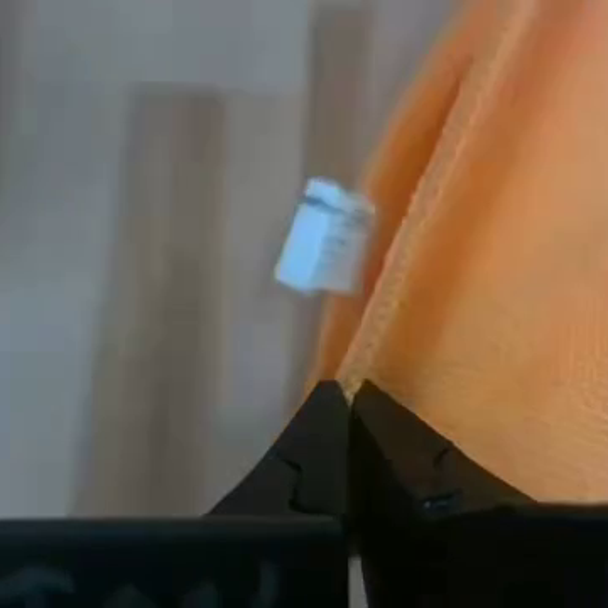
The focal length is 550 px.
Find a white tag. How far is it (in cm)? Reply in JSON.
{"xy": [320, 264], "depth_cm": 12.2}
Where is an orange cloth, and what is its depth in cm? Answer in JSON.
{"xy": [581, 320], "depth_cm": 12.0}
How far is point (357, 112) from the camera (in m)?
0.13
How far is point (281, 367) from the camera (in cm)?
12.0
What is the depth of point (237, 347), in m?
0.12
